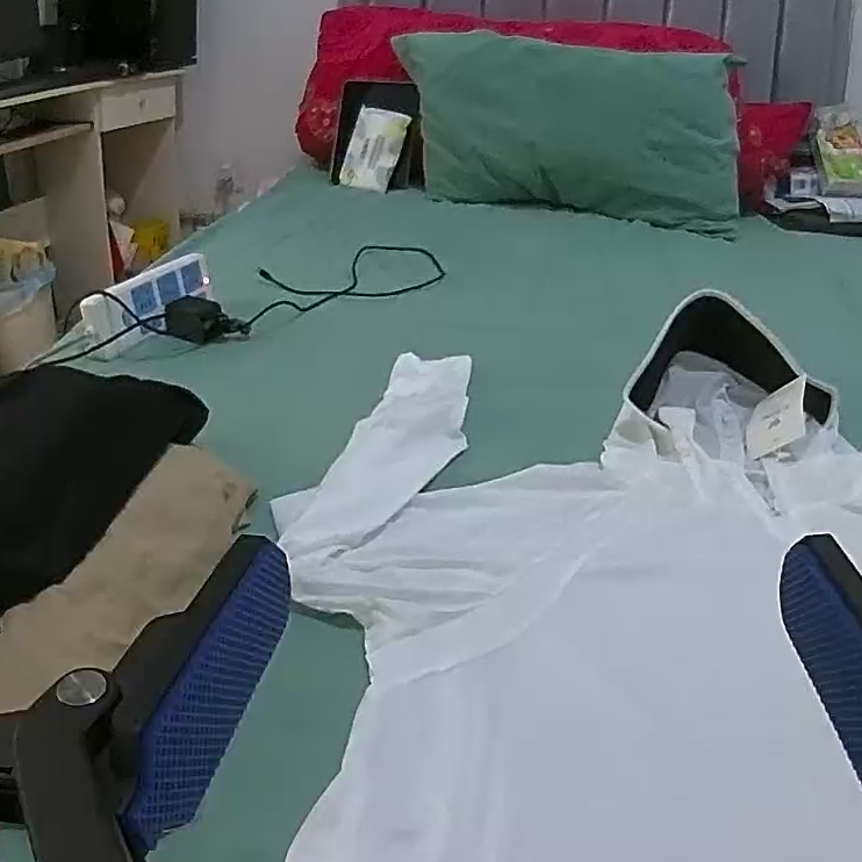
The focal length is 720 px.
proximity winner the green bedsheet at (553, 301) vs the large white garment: large white garment
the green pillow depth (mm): 1329
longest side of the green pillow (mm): 623
